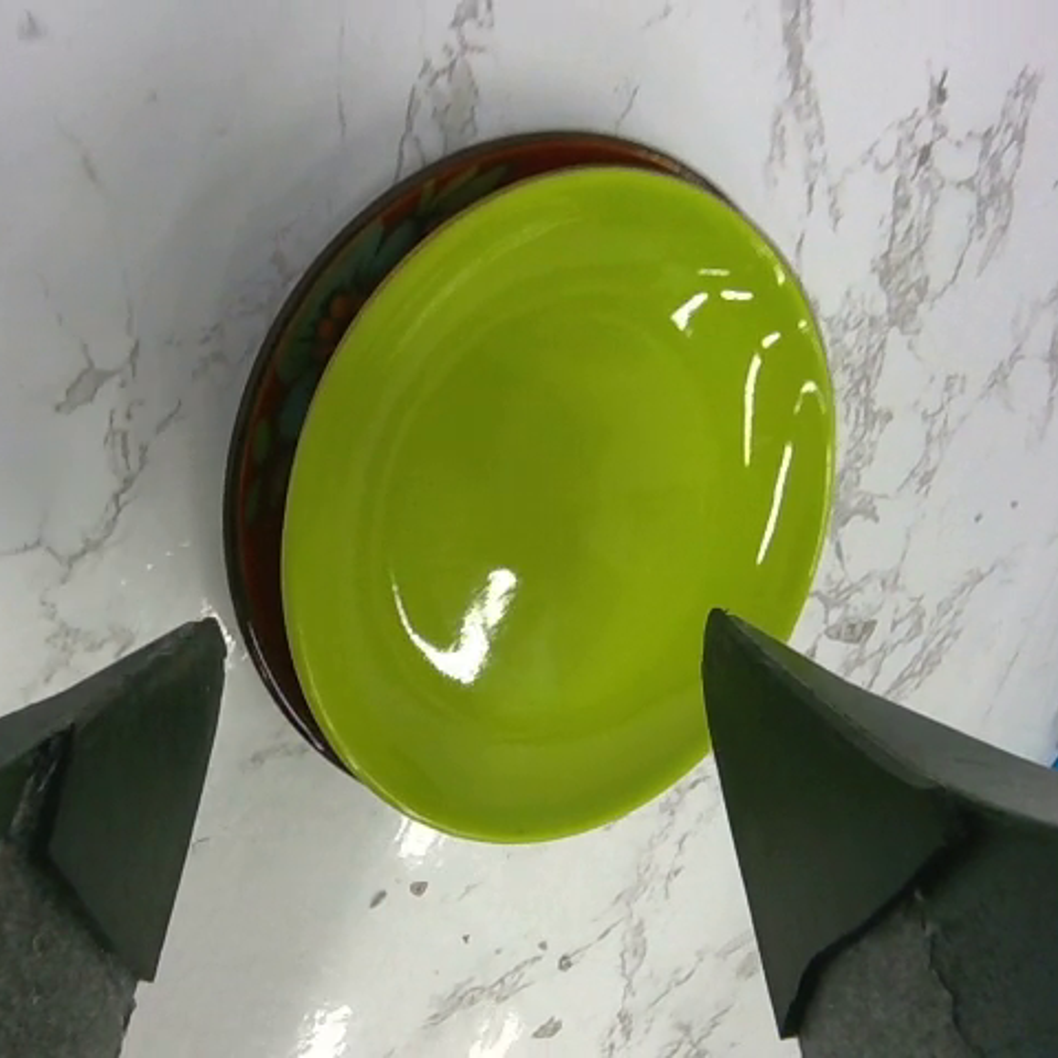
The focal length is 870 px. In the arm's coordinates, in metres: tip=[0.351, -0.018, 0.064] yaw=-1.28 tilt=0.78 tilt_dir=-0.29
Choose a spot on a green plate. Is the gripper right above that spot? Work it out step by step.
Green plate: at (567, 441)
Going straight down, the gripper lands at: (372, 581)
Offset right in the image ≈ 0.054 m
Offset up in the image ≈ 0.024 m
Image right, in the arm's axes = (cos(yaw), sin(yaw)) = (cos(-1.28), sin(-1.28)) = (0.287, -0.958)
Image up, in the arm's axes = (-sin(yaw), cos(yaw)) = (0.958, 0.287)
Move = offset right × image right + offset up × image up = 0.054 × (0.287, -0.958) + 0.024 × (0.958, 0.287) = (0.038, -0.045) m
Target = tip + move = (0.351, -0.018) + (0.038, -0.045) = (0.389, -0.063) m
Length of the move = √(0.038² + (-0.045)²) = 0.059 m
Lined up (within 0.02 m)? 0.059 ≥ 0.02, so no
